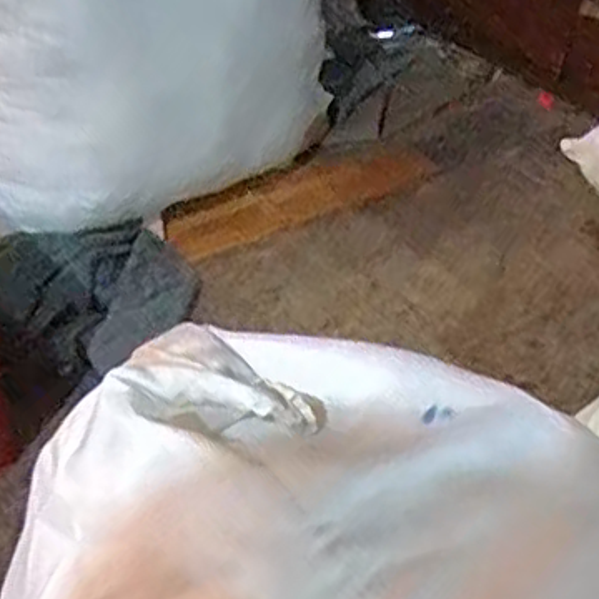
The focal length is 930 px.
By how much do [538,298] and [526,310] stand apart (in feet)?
0.107

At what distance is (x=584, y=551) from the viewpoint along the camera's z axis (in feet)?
1.004

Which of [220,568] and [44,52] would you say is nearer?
[220,568]

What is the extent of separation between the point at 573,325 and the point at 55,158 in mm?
703

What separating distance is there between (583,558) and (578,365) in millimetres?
915

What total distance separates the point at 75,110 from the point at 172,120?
12.3cm

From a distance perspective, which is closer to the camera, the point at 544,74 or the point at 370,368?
the point at 370,368

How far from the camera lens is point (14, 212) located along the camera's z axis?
1170mm

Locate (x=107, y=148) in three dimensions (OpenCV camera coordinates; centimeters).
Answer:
(-24.8, -19.4, 117.6)

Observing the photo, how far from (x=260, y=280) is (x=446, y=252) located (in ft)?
0.923

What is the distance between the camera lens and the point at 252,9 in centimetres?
118.5

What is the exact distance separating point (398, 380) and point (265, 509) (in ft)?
0.305

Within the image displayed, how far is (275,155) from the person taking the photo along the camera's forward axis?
141.7 cm

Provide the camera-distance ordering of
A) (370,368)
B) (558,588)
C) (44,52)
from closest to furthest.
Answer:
(558,588) → (370,368) → (44,52)

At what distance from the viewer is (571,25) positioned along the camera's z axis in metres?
1.611

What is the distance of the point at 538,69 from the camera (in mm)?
1702

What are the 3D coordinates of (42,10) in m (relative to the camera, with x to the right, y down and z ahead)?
(-0.306, -0.344, 1.079)

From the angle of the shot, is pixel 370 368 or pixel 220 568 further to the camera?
pixel 370 368

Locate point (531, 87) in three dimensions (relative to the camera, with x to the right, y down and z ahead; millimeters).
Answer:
(424, -389, 1710)

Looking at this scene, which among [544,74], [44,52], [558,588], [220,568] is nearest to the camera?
[220,568]

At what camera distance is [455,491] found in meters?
0.306

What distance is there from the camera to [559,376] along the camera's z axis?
116.7cm

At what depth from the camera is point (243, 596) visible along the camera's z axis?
25.5 cm
